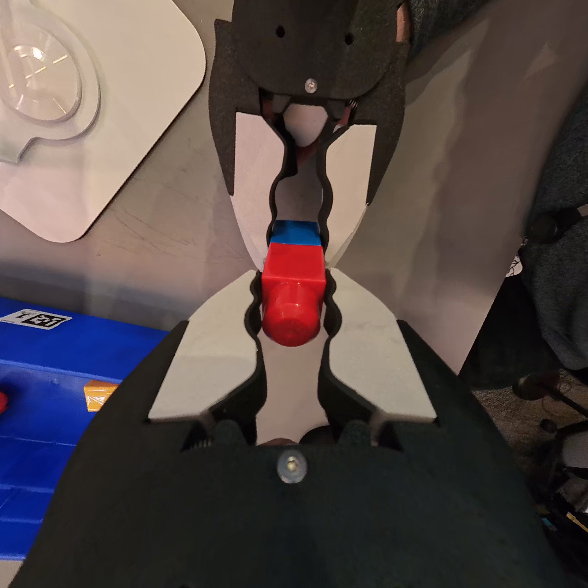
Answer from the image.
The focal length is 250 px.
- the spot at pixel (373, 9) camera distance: 10.5 centimetres
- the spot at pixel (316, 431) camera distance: 33.9 centimetres
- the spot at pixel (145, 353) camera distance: 21.8 centimetres
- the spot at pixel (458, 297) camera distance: 30.0 centimetres
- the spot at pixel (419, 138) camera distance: 24.0 centimetres
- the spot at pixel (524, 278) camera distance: 30.9 centimetres
